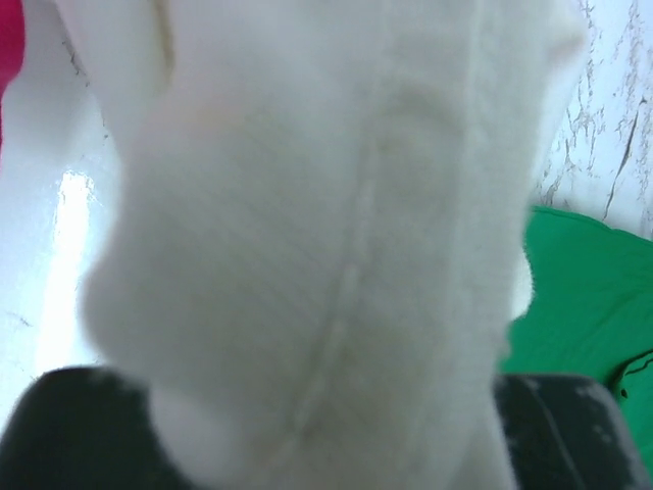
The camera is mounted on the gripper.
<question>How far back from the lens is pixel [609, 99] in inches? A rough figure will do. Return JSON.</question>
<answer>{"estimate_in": 12}</answer>
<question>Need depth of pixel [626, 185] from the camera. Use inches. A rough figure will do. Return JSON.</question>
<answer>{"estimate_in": 13}</answer>
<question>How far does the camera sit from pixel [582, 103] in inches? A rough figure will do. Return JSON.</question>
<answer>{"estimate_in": 11}</answer>
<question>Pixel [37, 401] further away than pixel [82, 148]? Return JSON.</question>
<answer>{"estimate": false}</answer>
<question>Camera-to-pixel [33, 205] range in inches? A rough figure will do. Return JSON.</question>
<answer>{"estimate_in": 7}</answer>
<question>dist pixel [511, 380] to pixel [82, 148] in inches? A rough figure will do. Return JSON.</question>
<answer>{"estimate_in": 8}</answer>
